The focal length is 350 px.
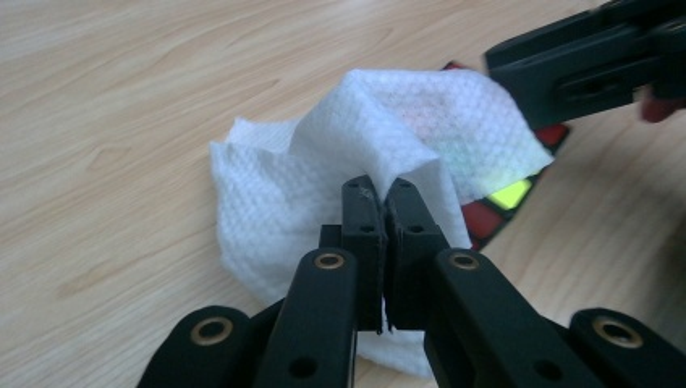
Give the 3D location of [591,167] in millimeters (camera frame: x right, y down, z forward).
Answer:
(141, -15, 198)

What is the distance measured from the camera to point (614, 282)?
0.161m

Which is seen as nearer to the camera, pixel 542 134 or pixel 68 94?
pixel 542 134

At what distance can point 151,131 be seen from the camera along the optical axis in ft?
0.615

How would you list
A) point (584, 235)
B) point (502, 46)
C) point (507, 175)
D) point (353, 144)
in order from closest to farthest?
point (353, 144) < point (507, 175) < point (502, 46) < point (584, 235)

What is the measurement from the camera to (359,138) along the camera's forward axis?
0.095 m

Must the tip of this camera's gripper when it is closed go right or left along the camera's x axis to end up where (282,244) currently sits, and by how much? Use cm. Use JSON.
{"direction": "left", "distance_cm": 3.0}

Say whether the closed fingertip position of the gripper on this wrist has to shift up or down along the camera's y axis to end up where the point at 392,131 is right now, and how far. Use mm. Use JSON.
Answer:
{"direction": "up", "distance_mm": 24}

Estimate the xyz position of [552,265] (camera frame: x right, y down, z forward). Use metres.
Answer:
(0.097, 0.033, 0.162)

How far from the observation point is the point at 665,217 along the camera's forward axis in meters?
0.183

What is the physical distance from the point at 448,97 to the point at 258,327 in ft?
0.314

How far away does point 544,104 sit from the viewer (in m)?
0.117

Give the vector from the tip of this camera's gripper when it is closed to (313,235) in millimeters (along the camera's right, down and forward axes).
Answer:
(-19, 6, 0)

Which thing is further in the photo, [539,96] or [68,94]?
[68,94]

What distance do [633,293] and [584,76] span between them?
11.1 centimetres

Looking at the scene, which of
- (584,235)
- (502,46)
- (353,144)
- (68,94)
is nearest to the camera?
(353,144)

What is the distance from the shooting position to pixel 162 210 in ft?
0.533

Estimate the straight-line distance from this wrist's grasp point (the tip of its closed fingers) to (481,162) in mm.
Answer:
42

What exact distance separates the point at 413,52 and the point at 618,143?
0.139 meters

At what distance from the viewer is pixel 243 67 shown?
0.723 feet

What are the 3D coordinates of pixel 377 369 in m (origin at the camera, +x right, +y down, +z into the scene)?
(0.013, 0.063, 0.126)

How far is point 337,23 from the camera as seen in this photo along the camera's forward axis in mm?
254

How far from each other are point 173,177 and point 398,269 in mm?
140

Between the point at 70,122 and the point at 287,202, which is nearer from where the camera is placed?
the point at 287,202

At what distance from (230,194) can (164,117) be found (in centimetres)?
8.5

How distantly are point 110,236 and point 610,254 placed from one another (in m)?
0.232

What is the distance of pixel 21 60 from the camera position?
0.686ft
